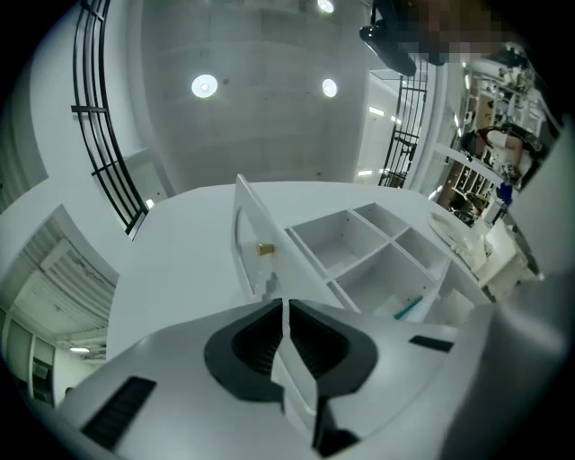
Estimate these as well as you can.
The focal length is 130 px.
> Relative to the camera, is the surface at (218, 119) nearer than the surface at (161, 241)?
No
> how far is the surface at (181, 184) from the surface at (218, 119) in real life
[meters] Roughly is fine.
2.1 m
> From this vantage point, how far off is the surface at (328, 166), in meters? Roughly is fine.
5.0 m
